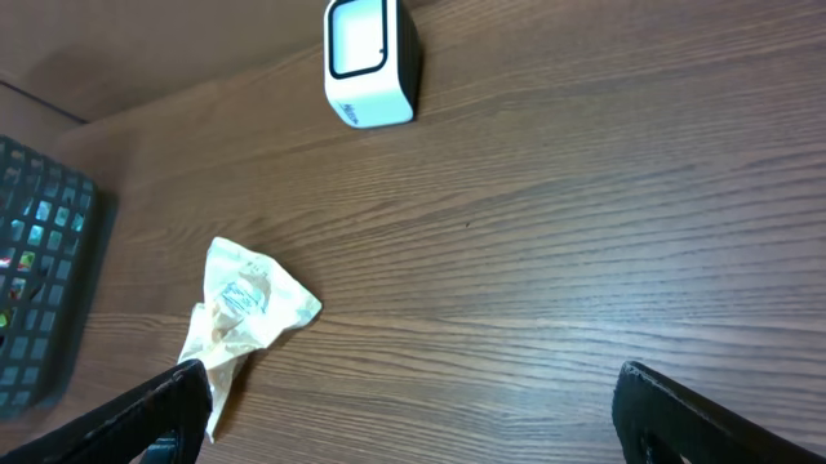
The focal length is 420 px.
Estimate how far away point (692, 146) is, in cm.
32.6
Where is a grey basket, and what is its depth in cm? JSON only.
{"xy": [49, 197], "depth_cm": 57.9}
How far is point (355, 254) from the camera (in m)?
0.437
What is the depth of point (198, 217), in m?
0.577
